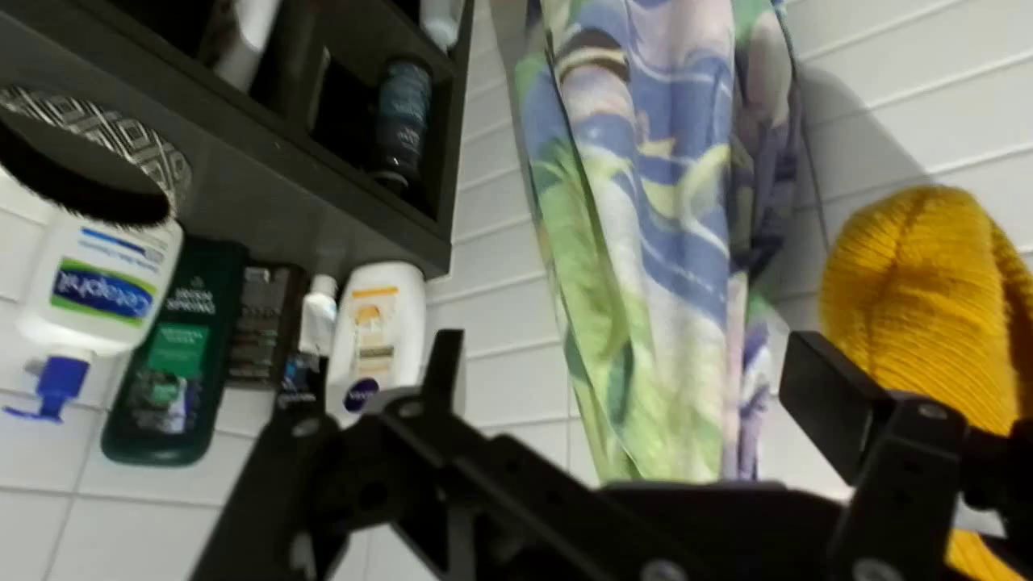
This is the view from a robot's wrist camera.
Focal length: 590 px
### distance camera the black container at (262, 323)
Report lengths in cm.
63.9

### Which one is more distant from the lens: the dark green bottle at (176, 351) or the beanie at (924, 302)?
dark green bottle

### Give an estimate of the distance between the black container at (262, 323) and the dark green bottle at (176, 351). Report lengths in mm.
95

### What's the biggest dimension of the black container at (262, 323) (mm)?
137

